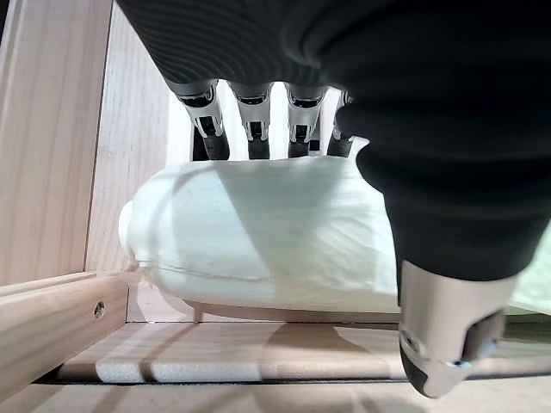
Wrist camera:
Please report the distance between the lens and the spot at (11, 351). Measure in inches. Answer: Somewhere near 3.5 in.
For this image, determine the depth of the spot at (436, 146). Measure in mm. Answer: Looks like 52 mm.
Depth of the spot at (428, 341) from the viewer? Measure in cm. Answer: The depth is 7.3 cm.
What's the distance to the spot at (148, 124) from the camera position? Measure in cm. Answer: I'd estimate 20.9 cm.
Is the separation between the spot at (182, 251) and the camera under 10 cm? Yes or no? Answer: No.
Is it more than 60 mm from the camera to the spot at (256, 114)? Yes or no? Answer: Yes.
